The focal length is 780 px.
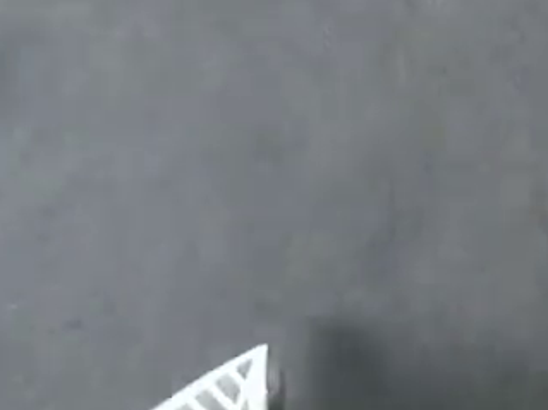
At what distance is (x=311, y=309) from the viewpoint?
138 mm

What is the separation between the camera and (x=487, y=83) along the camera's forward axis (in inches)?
5.15

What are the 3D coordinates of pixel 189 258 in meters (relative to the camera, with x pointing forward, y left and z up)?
(0.139, 0.015, -0.009)

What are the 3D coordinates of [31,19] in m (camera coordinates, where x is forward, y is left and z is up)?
(0.140, 0.042, 0.032)

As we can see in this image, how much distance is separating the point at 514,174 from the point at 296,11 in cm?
4.6

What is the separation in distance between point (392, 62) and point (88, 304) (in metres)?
0.069

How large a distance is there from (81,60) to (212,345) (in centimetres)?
5.5

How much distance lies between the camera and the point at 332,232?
0.136 metres

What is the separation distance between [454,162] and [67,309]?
0.241ft

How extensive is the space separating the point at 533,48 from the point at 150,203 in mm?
70

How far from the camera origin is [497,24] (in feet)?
0.426

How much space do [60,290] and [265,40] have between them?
57 mm

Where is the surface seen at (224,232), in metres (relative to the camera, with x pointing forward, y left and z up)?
(0.138, 0.009, -0.005)

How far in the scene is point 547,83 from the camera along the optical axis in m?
0.130

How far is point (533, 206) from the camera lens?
131mm

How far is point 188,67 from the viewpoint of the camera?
137 millimetres

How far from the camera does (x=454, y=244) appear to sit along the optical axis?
0.438 ft

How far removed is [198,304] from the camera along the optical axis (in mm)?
140
